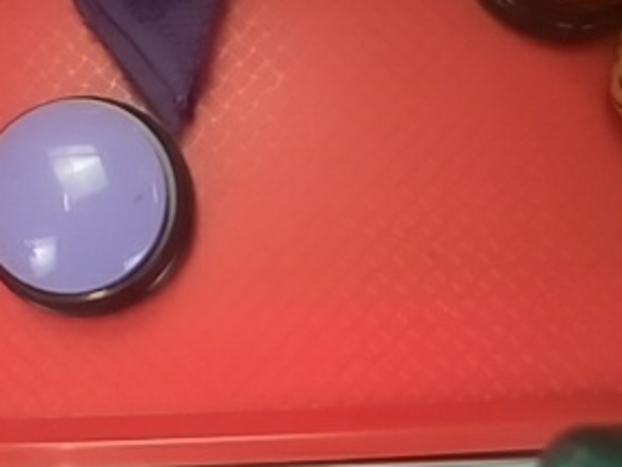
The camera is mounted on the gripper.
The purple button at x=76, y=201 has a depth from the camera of 263 millimeters.
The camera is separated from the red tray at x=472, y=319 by 300 millimeters.
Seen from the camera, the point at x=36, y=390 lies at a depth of 277 millimeters.
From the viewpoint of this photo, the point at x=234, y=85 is 303 millimeters away.
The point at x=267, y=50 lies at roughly 307 millimeters from the camera.
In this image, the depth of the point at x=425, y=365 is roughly 295 millimeters.
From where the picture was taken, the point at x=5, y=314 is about 280 millimeters away.
